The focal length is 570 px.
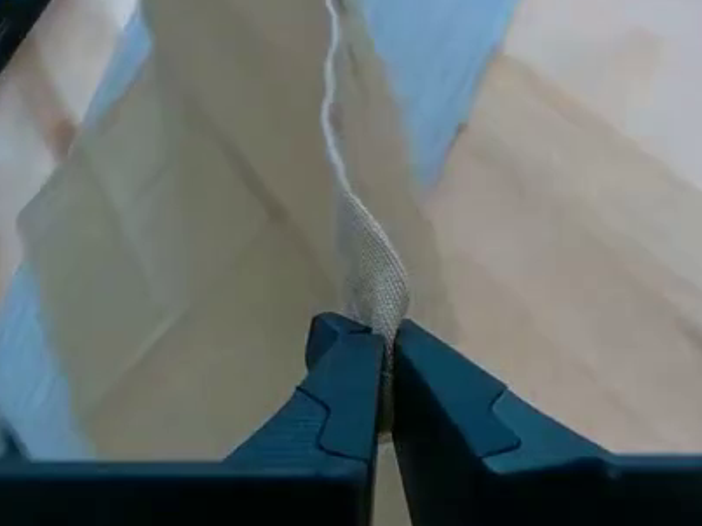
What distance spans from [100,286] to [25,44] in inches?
13.53

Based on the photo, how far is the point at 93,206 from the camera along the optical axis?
1.622 feet

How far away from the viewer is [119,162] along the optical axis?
1.599 ft

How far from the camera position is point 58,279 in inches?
19.65

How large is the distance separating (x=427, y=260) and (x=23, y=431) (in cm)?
38.7

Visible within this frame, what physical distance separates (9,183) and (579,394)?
1.873 ft

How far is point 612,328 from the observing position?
26.9 centimetres

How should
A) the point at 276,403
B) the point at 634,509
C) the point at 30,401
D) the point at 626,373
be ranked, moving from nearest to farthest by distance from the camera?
the point at 634,509, the point at 626,373, the point at 276,403, the point at 30,401

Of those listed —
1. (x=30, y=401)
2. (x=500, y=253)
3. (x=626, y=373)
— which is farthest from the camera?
(x=30, y=401)

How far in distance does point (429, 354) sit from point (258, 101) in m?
0.36

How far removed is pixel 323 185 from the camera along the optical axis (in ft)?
1.22

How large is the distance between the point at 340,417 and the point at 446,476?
0.049ft

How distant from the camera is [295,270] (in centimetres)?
36.9

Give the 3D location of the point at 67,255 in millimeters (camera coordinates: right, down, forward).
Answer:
(-252, -7, 499)

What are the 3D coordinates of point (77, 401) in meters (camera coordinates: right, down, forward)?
(-0.219, 0.111, 0.452)

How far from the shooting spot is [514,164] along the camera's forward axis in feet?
1.02

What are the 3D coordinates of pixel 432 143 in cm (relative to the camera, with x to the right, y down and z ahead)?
(4.9, -7.1, 33.8)

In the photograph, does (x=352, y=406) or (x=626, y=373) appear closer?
(x=352, y=406)

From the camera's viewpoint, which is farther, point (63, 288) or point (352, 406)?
point (63, 288)

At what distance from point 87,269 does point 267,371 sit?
8.55 inches

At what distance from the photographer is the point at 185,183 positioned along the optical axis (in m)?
0.44

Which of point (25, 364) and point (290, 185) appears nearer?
point (290, 185)

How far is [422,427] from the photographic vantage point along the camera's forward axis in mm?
79
